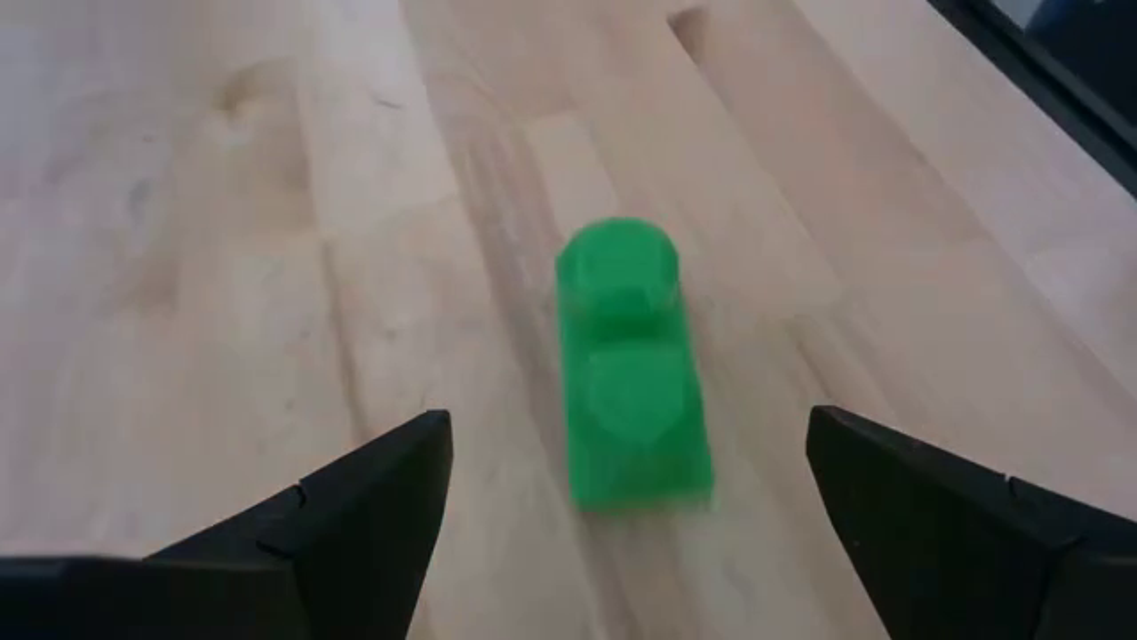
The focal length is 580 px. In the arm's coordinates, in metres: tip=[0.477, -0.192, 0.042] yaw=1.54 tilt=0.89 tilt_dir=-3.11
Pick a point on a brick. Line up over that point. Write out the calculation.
Brick: pixel (626, 381)
Where the gripper would land: (626, 445)
Gap right in the picture ≈ 0.001 m
Gap up in the picture ≈ 0.013 m
Picture right, in the arm's axes = (cos(yaw), sin(yaw)) = (cos(1.54), sin(1.54)) = (0.031, 1.000)
Picture up, in the arm's axes = (-sin(yaw), cos(yaw)) = (-1.000, 0.031)
Move = gap right × picture right + gap up × picture up = 0.001 × (0.031, 1.000) + 0.013 × (-1.000, 0.031) = (-0.013, 0.001) m
New position = tip + move = (0.477, -0.192) + (-0.013, 0.001) = (0.464, -0.191) m
Distance to move = √((-0.013)² + 0.001²) = 0.013 m
Lined up before moving (within 0.02 m)? 0.013 < 0.02, so yes
